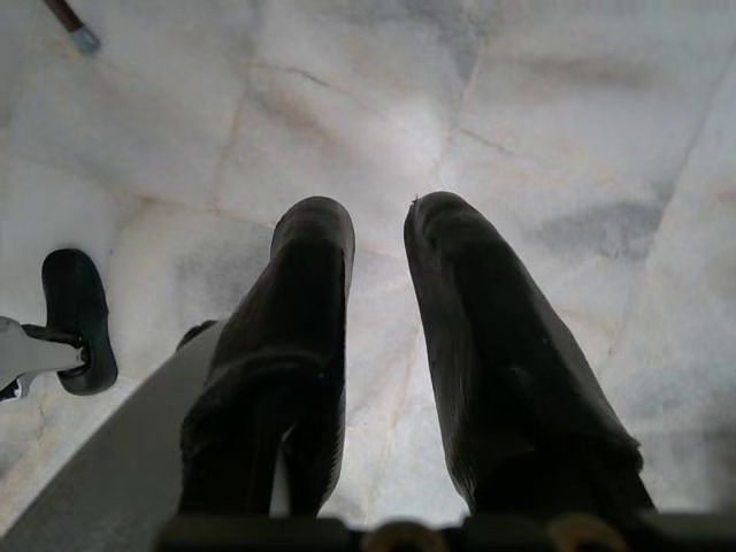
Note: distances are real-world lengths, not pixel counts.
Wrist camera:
Query: Checking: how far is the spot at (322, 202) from the spot at (186, 125)? No need to be exact.
Result: 587 mm.
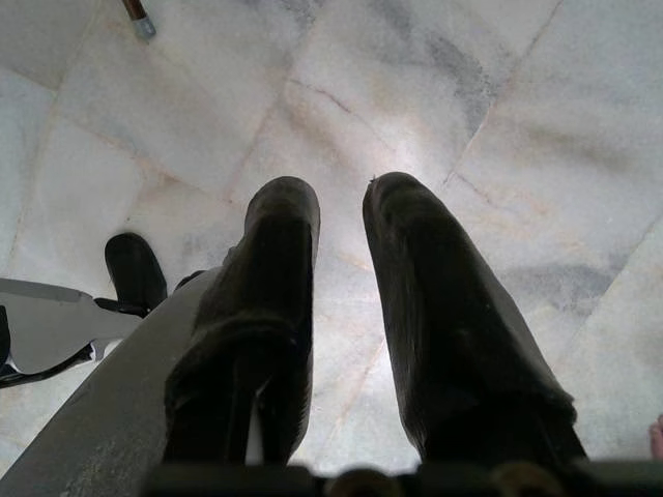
Query: Checking: how far is the spot at (649, 239) from the spot at (114, 249)? No need to be exact.
Result: 831 mm.
